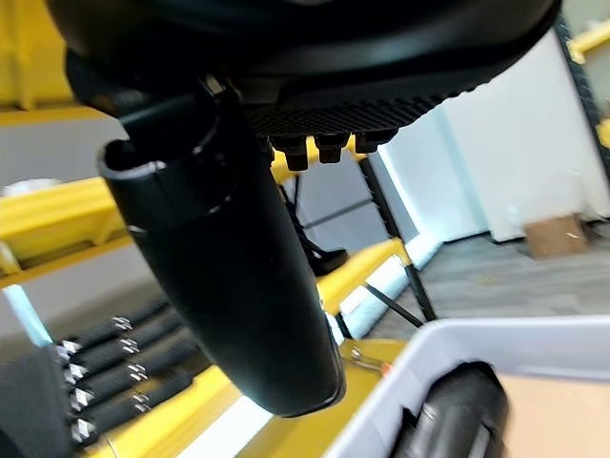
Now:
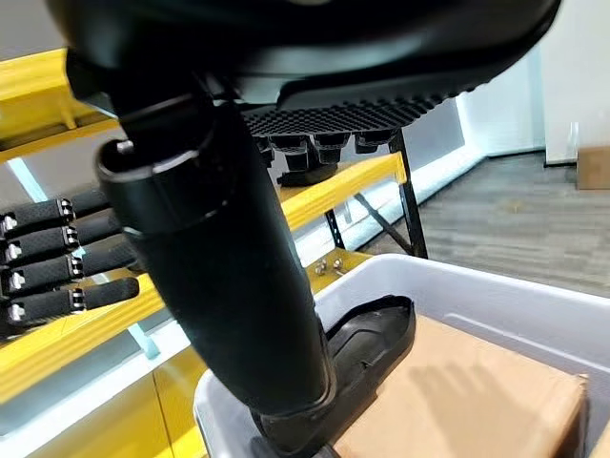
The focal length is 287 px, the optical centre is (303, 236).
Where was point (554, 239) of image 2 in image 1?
[536, 302]
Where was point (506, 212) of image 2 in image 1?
[482, 286]
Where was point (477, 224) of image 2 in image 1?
[462, 300]
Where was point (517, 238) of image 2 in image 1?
[504, 307]
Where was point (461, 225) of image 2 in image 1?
[448, 303]
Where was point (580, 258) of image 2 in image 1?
[568, 314]
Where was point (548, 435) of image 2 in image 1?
out of view
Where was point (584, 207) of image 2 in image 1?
[547, 272]
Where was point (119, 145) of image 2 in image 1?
on the gripper
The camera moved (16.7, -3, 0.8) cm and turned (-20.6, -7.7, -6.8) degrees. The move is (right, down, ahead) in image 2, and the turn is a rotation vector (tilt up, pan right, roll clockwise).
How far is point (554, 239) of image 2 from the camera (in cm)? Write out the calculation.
Same point in image 1: (536, 302)
Lens distortion: small
Corrected for the turn = (536, 302) rotated by (20.6, 7.7, 6.8) degrees = (593, 231)
Shift in x = 593 - 554 = 39 px
Pixels from centre = 593 - 303 = 290 px
Depth = (focal length * move right - pixels from centre * move ahead) / shift = (287 * 16.7 - 290 * 0.8) / 39 = (4792.9 - 232) / 39 = 4560.9 / 39 = 116.9 cm
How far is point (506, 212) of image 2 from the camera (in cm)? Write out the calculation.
Same point in image 1: (482, 286)
Lens distortion: small
Corrected for the turn = (482, 286) rotated by (20.6, 7.7, 6.8) degrees = (537, 207)
Shift in x = 537 - 506 = 31 px
Pixels from centre = 537 - 303 = 234 px
Depth = (focal length * move right - pixels from centre * move ahead) / shift = (287 * 16.7 - 234 * 0.8) / 31 = (4792.9 - 187.2) / 31 = 4605.7 / 31 = 148.6 cm
